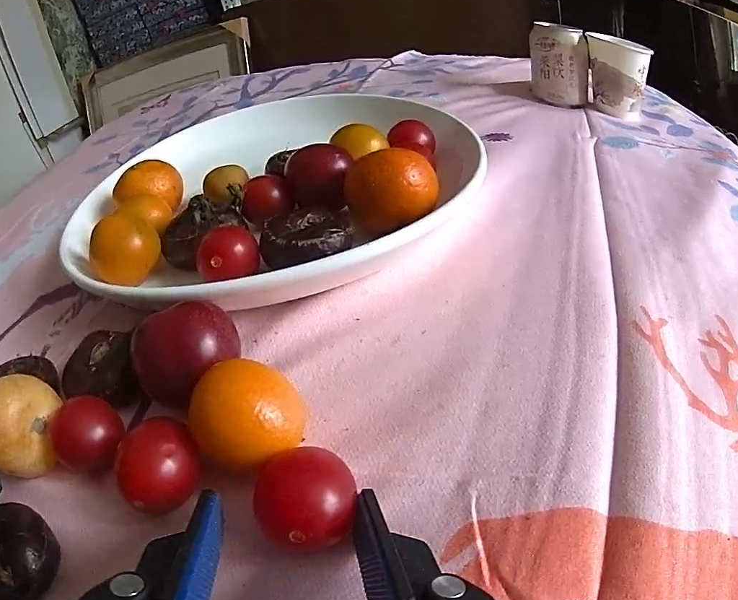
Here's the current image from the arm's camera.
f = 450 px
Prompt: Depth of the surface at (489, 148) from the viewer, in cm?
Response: 31.6 cm

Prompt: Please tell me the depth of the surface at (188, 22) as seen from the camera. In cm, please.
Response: 120.2 cm

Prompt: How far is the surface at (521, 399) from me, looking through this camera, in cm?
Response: 14.6 cm

